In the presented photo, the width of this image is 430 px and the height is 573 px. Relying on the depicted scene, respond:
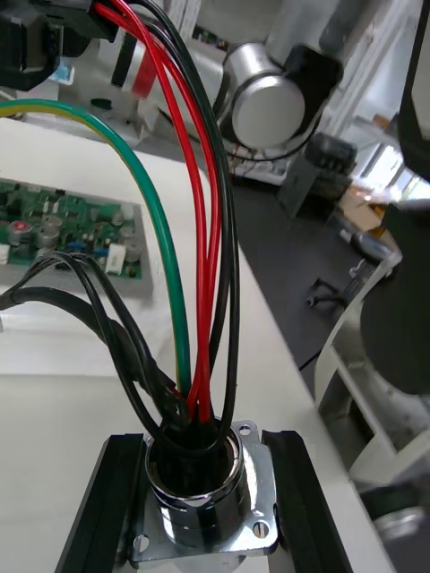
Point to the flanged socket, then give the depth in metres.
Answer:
(204, 493), 0.085 metres

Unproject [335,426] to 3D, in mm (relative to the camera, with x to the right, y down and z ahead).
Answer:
(161, 185, 455)

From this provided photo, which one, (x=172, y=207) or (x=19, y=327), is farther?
(x=172, y=207)

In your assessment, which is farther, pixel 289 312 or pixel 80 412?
pixel 289 312

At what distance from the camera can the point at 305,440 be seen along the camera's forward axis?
432mm

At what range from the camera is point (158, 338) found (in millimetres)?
367

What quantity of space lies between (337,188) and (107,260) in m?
2.77

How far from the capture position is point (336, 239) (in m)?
2.98

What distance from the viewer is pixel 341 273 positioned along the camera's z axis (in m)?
2.50

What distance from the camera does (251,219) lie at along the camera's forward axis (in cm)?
269.0

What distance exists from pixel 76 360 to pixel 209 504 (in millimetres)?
321

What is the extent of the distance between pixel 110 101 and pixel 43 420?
2707 millimetres

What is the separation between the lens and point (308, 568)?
69mm

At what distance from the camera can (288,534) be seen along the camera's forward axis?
75mm

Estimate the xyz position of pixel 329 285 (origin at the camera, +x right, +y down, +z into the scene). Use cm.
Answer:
(74.2, 0.0, 222.4)

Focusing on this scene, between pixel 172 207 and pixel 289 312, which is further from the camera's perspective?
pixel 289 312

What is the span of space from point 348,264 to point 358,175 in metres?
0.89

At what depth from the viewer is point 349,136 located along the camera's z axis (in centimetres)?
284.8
